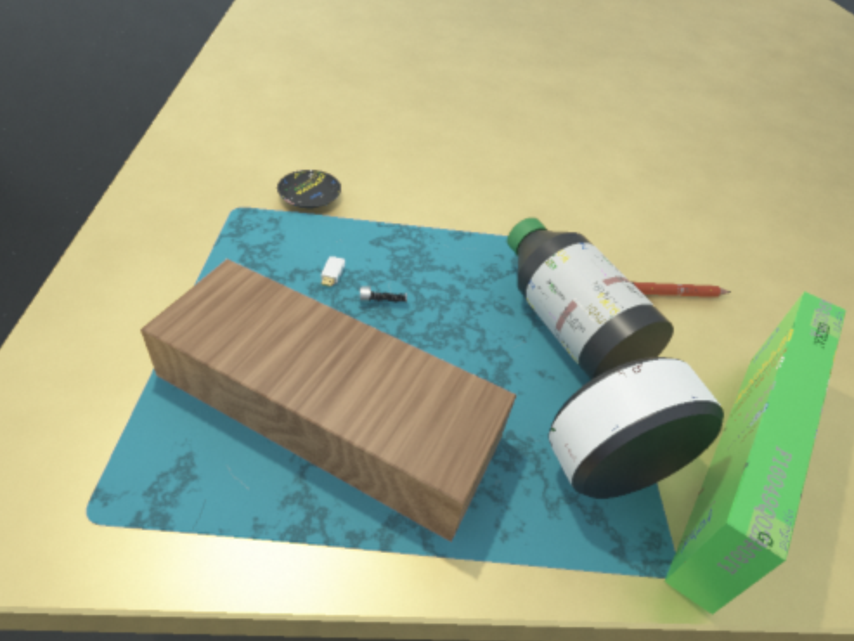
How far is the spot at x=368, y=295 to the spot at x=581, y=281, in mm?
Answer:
143 millimeters.
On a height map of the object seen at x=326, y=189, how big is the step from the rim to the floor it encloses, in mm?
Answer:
7 millimeters.
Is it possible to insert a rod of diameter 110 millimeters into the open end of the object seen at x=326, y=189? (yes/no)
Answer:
No.
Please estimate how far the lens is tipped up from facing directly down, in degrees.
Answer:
43 deg.
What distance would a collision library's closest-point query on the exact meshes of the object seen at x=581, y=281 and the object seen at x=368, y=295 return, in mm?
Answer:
78 millimeters.
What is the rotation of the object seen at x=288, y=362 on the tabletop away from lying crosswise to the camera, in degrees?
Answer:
27 deg.
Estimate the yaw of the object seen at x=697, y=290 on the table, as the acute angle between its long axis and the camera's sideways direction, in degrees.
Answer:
3 deg.
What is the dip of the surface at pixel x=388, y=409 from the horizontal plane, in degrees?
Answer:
0 deg.
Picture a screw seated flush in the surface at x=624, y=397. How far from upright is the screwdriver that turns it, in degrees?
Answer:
29 deg.
